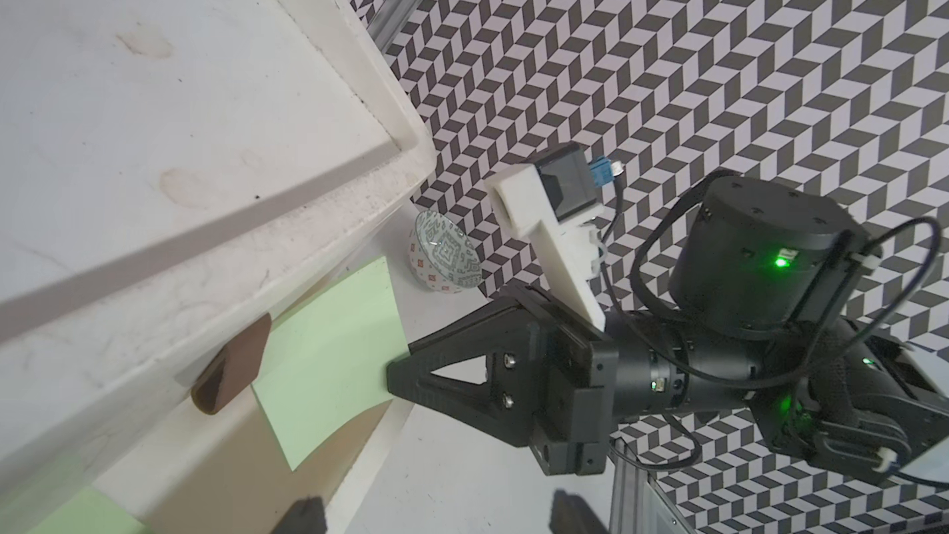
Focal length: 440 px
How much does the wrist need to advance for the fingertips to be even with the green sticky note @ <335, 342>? 116mm ahead.
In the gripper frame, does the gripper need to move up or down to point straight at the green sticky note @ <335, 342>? You'd move down.
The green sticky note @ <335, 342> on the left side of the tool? yes
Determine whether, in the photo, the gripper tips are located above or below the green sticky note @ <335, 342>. In the photo, the gripper tips are below the green sticky note @ <335, 342>.
